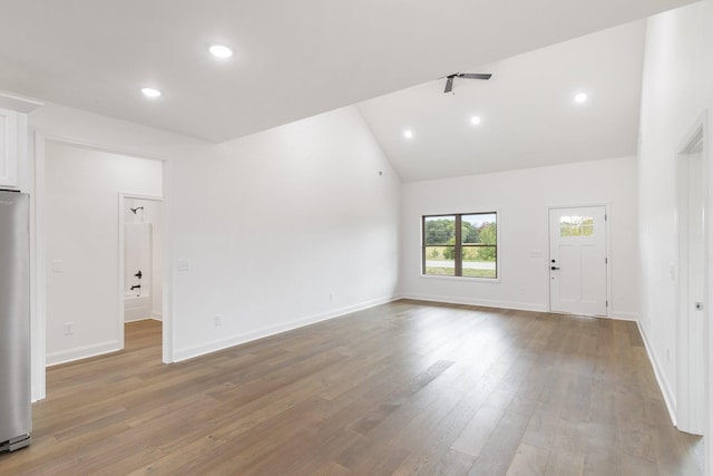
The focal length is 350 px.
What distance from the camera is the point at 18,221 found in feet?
7.61

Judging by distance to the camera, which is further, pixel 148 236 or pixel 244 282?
pixel 148 236

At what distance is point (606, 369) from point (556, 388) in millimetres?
938

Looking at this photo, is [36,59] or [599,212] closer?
[36,59]

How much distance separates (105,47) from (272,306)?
369cm

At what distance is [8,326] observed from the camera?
2.27 metres

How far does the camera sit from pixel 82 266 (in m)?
4.33

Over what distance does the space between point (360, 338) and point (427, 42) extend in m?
3.87

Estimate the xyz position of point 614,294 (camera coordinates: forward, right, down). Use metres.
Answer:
(6.14, 4.55, 1.00)

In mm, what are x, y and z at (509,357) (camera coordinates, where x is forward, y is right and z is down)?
(4129, 1814, 1412)

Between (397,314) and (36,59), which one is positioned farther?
(397,314)

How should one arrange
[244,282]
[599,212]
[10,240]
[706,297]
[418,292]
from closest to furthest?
[706,297] → [10,240] → [244,282] → [599,212] → [418,292]

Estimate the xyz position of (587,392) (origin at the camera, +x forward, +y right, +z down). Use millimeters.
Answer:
(3162, 2097, 1405)

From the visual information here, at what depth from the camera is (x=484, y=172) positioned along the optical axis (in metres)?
7.41

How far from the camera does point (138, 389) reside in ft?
10.8

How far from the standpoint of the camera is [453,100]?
611cm

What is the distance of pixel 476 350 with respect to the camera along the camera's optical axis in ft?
14.4

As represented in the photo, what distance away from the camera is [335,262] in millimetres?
6422

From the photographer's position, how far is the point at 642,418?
8.80 ft

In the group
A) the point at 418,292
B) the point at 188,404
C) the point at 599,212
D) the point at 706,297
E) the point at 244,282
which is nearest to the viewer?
the point at 706,297

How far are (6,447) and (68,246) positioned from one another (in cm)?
261

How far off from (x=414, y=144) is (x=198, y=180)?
4.58 metres

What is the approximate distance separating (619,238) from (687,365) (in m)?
4.44
